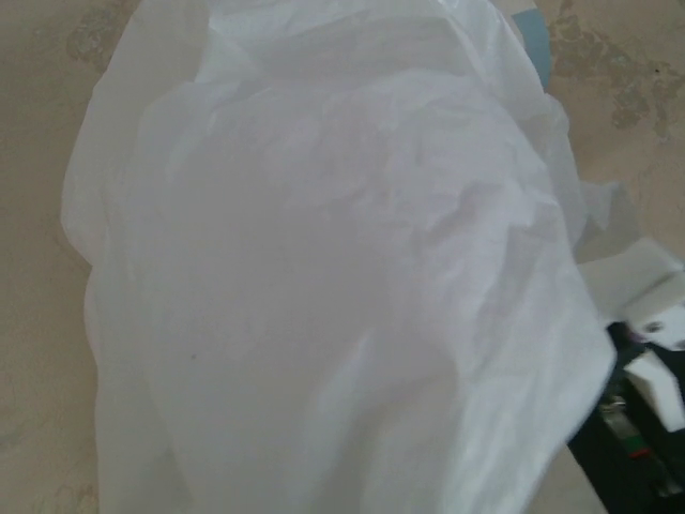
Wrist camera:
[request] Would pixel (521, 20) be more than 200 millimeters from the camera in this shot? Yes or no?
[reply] yes
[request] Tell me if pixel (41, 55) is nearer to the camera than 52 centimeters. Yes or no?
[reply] yes
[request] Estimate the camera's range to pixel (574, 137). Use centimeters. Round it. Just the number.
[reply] 43
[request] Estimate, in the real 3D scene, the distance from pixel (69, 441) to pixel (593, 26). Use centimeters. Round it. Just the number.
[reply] 65
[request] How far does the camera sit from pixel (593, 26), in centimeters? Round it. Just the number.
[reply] 47
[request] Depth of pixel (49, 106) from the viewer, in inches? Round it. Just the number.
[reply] 13
